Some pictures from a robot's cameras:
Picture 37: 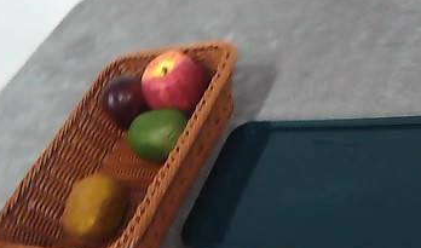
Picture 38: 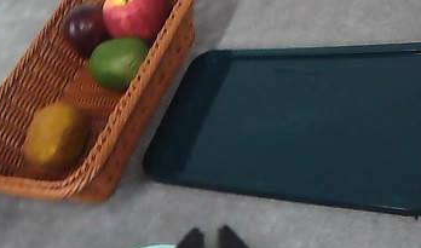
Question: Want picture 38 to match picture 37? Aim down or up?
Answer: Up

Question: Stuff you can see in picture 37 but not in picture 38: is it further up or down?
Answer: Up

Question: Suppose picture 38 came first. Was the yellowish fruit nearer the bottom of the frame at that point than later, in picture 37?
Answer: No

